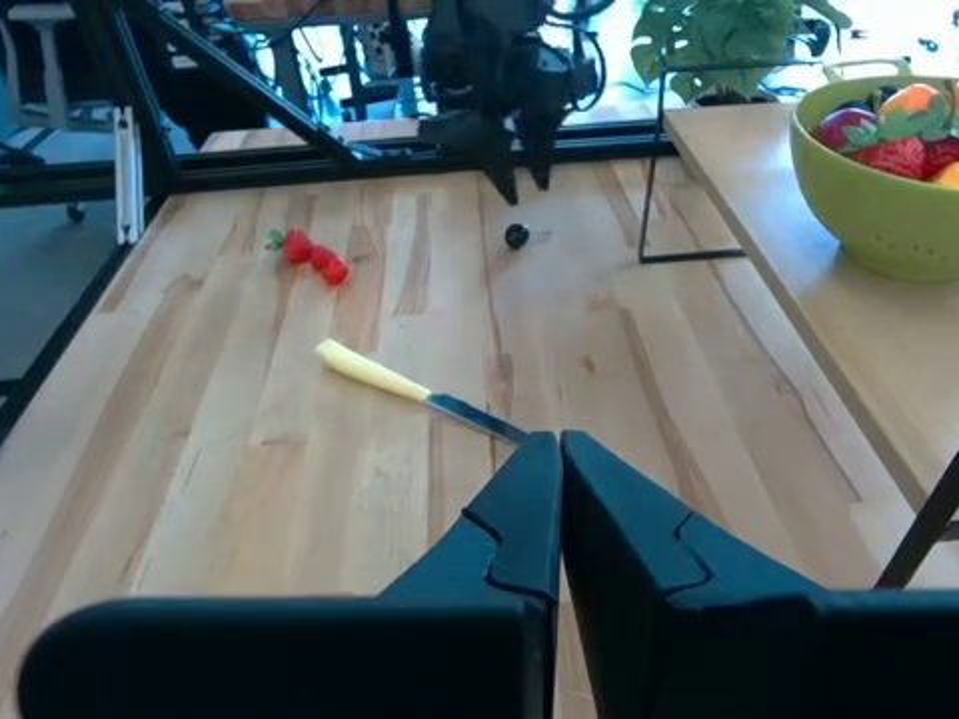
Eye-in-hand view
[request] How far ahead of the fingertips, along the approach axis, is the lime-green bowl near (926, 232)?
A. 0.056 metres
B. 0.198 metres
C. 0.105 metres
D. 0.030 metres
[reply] B.
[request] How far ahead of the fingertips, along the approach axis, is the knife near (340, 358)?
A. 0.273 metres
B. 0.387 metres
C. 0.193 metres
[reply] B.
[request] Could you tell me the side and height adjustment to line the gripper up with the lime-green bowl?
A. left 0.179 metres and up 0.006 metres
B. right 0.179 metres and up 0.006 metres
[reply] B.
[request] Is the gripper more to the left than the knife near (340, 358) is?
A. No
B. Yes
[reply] A.
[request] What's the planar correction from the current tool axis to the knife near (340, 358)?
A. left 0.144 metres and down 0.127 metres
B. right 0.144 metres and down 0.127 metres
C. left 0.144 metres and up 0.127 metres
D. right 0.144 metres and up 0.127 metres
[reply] A.
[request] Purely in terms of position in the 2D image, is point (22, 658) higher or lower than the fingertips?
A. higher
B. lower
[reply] B.
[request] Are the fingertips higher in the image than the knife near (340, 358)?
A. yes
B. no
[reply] B.
